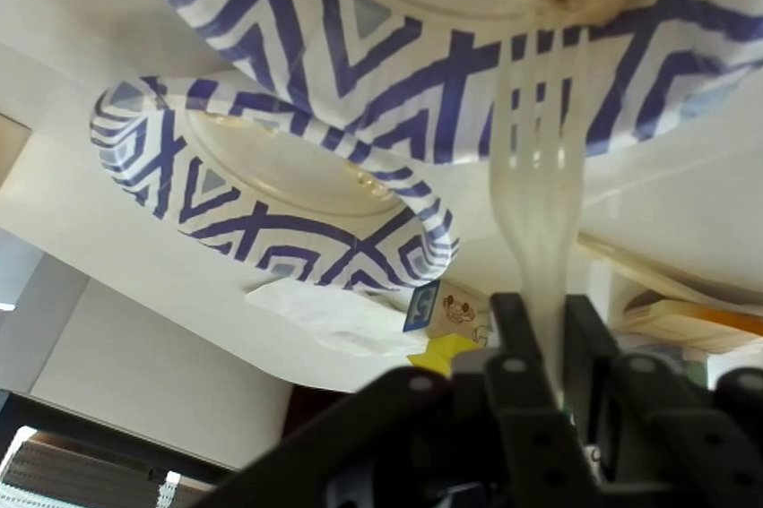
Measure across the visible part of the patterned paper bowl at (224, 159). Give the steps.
Real span ≈ 14.4 cm
Edge pixels: (104, 95), (435, 277)
Span in the image = √((435 − 104)² + (277 − 95)²) = 378 px
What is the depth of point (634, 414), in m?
0.112
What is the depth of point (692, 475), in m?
0.090
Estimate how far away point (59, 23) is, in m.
0.249
